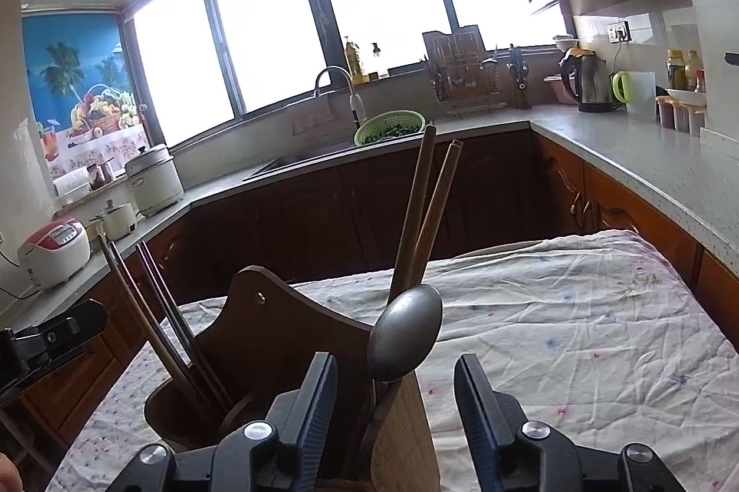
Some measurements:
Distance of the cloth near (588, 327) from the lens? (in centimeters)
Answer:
About 31.7 cm
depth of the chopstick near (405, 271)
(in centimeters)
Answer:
About 13.7 cm
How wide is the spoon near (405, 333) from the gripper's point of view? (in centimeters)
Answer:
About 1.9 cm
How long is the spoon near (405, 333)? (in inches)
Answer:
About 1.4 in
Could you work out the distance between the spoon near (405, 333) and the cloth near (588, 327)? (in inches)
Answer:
About 11.2 in
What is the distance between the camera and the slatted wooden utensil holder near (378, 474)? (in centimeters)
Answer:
About 12.2 cm
